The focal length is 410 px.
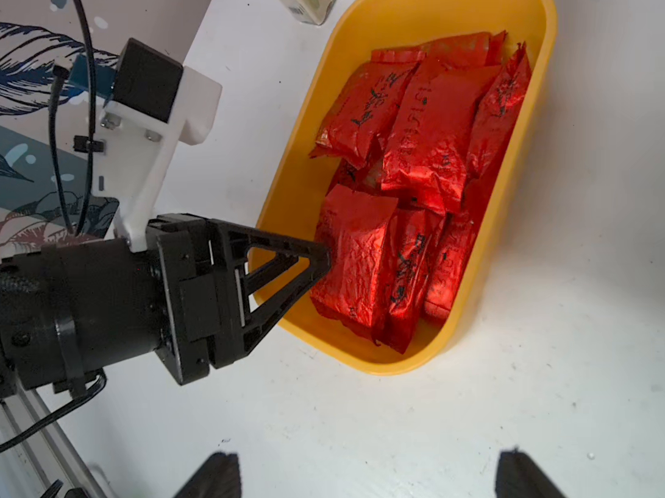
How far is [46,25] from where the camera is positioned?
48.5 centimetres

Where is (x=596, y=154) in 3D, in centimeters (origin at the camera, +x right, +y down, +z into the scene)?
(16.7, -5.6, 24.6)

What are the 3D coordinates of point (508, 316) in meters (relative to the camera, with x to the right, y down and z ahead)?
(0.113, 0.040, 0.255)

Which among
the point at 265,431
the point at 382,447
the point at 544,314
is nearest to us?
the point at 544,314

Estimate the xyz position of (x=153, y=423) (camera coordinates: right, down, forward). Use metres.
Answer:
(-0.169, 0.154, 0.409)

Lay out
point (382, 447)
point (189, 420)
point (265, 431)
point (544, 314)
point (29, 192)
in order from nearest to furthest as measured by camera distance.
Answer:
point (544, 314), point (382, 447), point (265, 431), point (189, 420), point (29, 192)

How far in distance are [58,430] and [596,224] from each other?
1.869 ft

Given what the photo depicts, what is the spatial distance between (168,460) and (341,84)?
1.122ft

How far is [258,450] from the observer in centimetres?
33.6

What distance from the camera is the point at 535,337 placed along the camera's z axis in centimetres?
24.3

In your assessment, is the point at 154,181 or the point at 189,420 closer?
the point at 154,181

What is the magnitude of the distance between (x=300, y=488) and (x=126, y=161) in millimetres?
241

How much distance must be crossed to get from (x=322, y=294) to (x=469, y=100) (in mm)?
150

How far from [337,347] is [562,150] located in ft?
0.617

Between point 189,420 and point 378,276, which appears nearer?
point 378,276

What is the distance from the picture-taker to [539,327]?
0.243 meters

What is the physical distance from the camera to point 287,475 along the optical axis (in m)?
0.316

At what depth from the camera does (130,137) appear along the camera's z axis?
0.196 m

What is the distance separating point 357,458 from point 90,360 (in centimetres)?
18.7

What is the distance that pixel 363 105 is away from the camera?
296mm

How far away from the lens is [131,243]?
0.192 meters

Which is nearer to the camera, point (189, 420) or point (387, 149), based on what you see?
point (387, 149)

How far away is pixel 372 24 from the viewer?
0.308 metres
